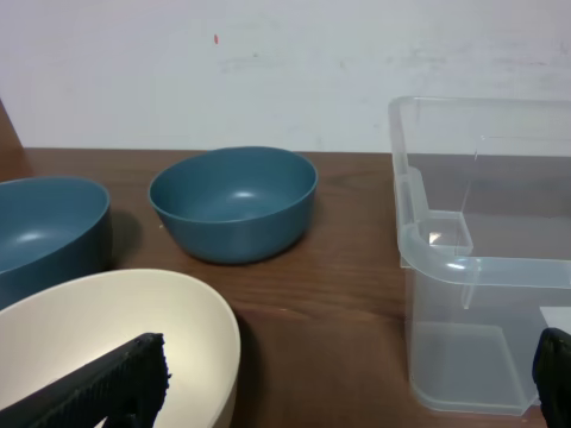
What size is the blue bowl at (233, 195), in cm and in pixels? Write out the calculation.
Real size ≈ 14.9 cm
Edge pixels: (152, 205), (312, 205)
Apparent size = 312 - 152 = 160 px
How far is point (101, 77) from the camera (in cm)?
56.8
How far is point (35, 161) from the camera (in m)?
0.582
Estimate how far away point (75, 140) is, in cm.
62.3
